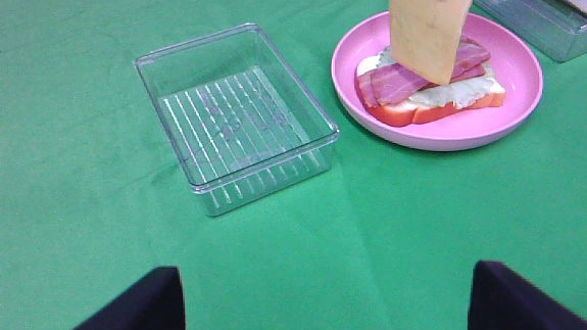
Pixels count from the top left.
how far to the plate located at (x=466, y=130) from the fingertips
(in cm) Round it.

40

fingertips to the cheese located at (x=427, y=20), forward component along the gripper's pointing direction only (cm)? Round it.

35

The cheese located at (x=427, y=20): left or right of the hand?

right

